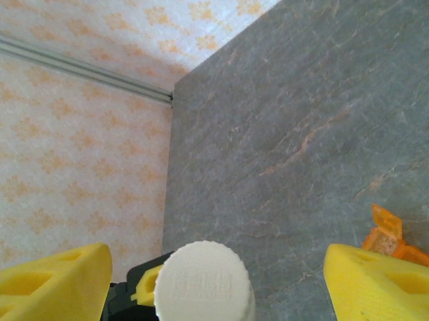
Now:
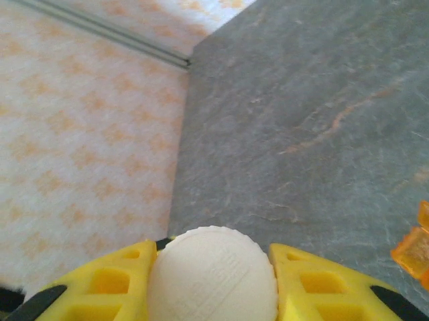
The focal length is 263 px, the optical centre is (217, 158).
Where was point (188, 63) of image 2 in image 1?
[171, 98]
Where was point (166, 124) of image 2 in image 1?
[153, 155]
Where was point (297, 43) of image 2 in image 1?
[265, 78]
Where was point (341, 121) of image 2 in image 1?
[308, 143]
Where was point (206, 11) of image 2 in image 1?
[184, 52]
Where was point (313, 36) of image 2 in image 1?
[278, 72]
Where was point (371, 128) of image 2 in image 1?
[332, 147]
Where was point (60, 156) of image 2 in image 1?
[52, 193]
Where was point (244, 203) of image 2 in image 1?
[232, 224]
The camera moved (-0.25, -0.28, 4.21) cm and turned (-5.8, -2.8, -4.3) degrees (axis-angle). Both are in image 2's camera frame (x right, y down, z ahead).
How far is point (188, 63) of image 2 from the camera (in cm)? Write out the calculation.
Same point in image 1: (171, 98)
Lens distortion: small
Corrected for the turn = (171, 98) rotated by (5.8, 2.8, 4.3) degrees = (189, 67)
Parallax in y = 67 - 63 = 4 px, too small to triangulate
Depth ≈ 79.0 cm
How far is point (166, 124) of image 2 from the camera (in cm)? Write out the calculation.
Same point in image 1: (153, 155)
Lens distortion: small
Corrected for the turn = (153, 155) rotated by (5.8, 2.8, 4.3) degrees = (167, 124)
Parallax in x = 167 - 166 = 1 px, too small to triangulate
Depth ≈ 77.1 cm
